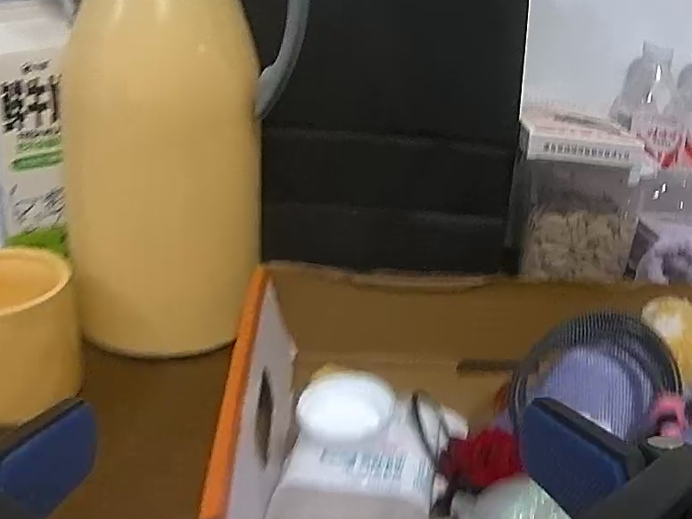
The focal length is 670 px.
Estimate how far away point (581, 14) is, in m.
0.58
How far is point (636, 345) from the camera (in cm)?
30.4
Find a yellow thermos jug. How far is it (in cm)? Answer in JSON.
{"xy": [161, 144], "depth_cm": 38.7}
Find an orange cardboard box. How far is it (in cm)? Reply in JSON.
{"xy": [237, 358], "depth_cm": 30.4}
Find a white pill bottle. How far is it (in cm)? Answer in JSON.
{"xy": [354, 461], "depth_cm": 26.4}
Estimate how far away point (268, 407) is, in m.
0.33
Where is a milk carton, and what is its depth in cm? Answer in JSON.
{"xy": [28, 118], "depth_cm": 47.5}
